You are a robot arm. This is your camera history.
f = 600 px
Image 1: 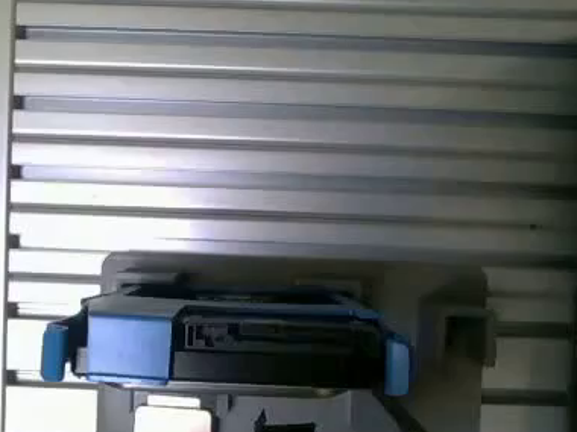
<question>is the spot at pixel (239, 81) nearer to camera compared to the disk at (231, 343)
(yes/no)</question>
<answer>no</answer>
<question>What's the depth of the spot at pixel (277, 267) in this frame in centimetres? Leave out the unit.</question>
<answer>33.8</answer>
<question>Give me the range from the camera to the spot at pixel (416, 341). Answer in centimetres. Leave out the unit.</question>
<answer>33.5</answer>
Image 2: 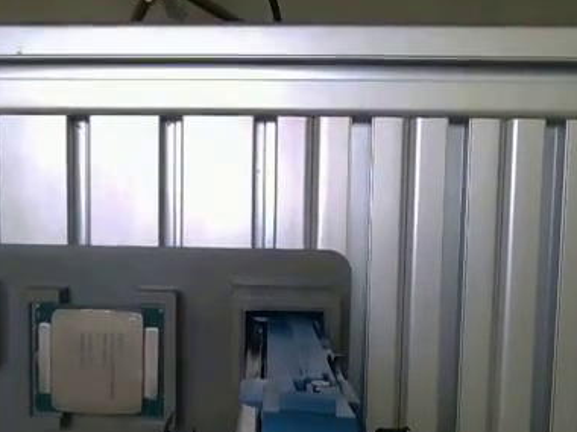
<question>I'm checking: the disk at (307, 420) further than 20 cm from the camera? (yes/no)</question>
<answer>no</answer>
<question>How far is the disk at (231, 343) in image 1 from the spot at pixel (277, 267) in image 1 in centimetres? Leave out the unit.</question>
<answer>15.5</answer>
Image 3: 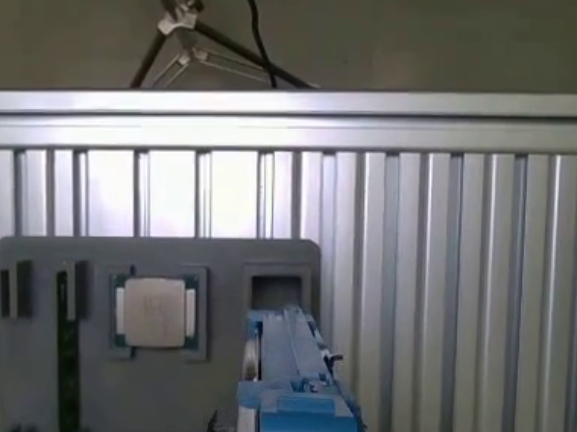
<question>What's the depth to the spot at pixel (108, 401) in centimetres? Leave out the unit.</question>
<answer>36.5</answer>
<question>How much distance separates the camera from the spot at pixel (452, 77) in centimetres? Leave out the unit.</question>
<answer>117.1</answer>
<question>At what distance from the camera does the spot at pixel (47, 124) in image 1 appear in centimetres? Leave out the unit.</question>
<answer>33.7</answer>
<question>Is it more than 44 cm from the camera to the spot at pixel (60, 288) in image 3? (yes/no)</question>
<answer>no</answer>
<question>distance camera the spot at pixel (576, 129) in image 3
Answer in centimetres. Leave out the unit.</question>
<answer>39.1</answer>
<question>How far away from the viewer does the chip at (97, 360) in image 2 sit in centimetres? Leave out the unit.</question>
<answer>22.6</answer>
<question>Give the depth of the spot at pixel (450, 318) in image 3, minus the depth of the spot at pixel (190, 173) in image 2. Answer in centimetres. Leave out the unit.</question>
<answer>13.8</answer>
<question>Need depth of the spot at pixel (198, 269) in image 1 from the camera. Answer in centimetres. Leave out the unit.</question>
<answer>33.5</answer>
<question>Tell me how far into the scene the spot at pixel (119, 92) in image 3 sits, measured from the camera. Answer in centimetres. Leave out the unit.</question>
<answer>37.5</answer>
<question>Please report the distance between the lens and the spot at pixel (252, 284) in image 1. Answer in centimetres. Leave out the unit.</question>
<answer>33.6</answer>
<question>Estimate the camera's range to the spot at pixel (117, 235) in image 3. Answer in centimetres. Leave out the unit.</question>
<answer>37.3</answer>
